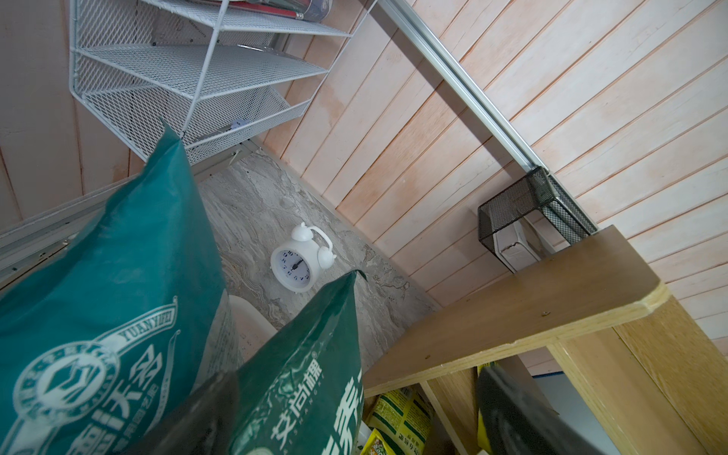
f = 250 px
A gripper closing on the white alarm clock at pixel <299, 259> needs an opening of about 7.3 centimetres.
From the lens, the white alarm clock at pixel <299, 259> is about 42.2 centimetres away.
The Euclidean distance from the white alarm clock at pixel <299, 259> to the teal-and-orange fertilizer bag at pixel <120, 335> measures 32.5 centimetres.
